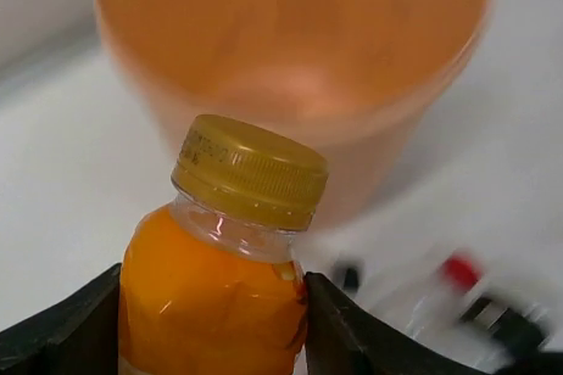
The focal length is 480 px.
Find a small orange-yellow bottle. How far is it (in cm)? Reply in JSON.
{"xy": [207, 343], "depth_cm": 11.3}
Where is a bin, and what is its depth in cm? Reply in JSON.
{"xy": [384, 136], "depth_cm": 29.9}
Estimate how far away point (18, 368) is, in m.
0.07
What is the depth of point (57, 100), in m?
0.52
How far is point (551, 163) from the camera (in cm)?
46.2
